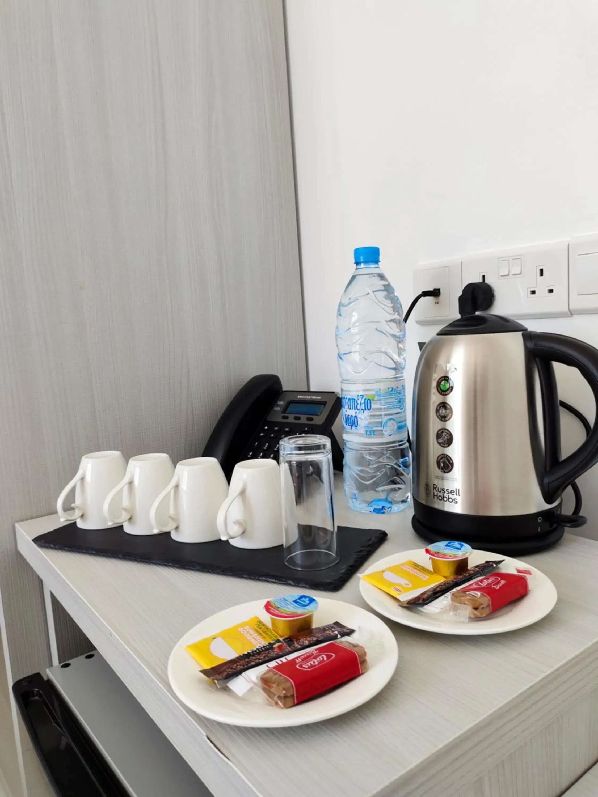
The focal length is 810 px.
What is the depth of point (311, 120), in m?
1.204
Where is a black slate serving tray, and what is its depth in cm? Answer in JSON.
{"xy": [218, 554], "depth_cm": 83.1}
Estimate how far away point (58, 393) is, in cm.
102.8
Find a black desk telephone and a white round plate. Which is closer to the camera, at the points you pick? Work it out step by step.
Black desk telephone: at (270, 422), depth: about 110.8 cm
White round plate: at (270, 714), depth: about 55.8 cm
Comparison: 55.8 < 110.8
Closer: white round plate
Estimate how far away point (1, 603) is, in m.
1.011
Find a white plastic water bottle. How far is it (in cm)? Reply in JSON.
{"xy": [372, 390], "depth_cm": 93.0}
